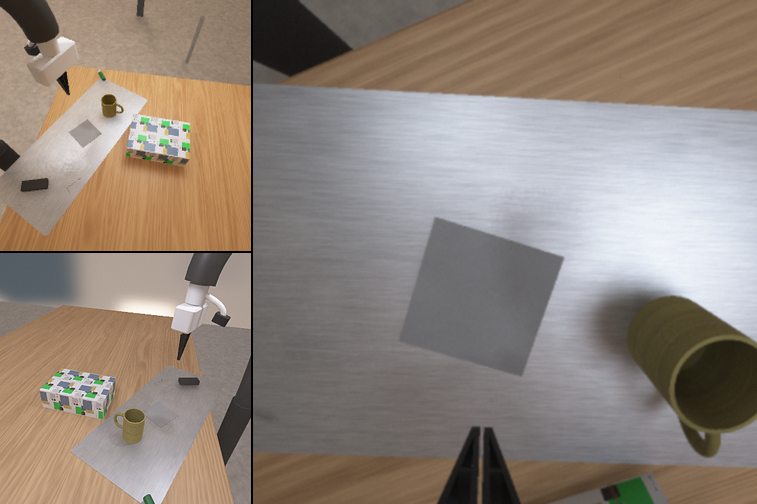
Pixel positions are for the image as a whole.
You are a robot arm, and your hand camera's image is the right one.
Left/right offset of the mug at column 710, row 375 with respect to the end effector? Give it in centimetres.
right by 16.7 cm
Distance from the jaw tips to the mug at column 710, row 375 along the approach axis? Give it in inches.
approximately 8.4 in
